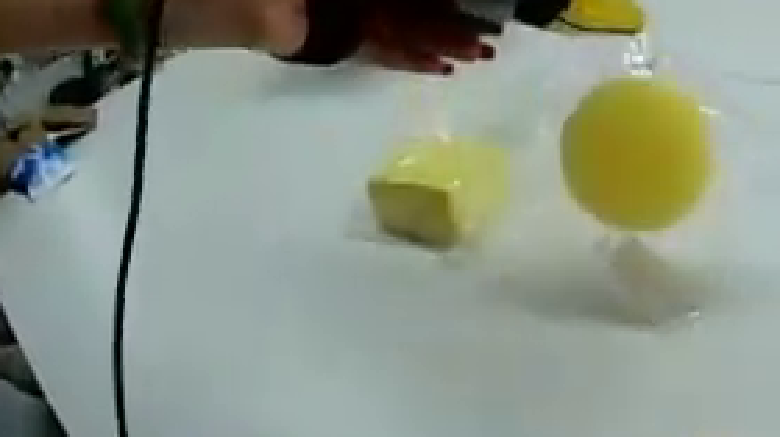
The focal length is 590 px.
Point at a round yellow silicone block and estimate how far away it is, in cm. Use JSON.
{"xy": [639, 132], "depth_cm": 27.9}
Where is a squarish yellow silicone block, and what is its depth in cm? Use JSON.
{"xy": [441, 187], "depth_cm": 38.5}
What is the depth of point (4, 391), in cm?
30.9
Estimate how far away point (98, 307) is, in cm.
44.3
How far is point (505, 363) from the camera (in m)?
0.29
